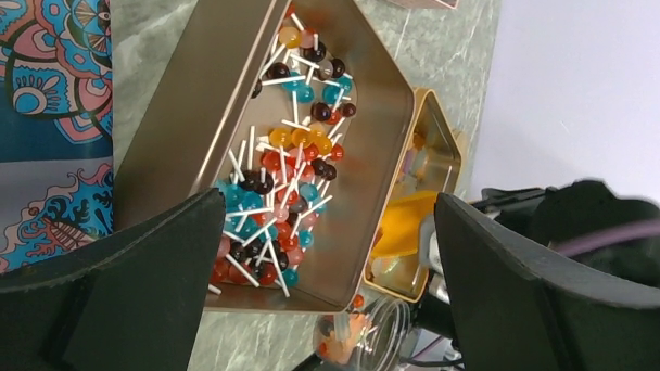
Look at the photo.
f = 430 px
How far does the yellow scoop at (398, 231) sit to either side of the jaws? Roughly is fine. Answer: Right: 57 millimetres
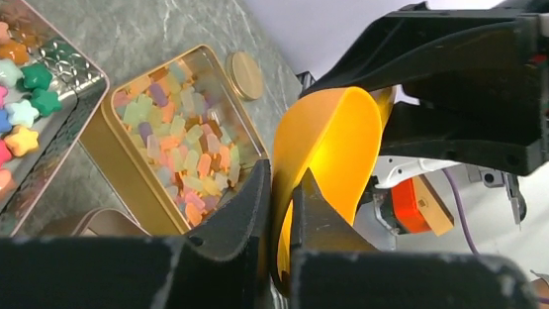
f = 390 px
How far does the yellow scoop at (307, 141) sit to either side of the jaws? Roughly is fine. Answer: Right: 7 millimetres
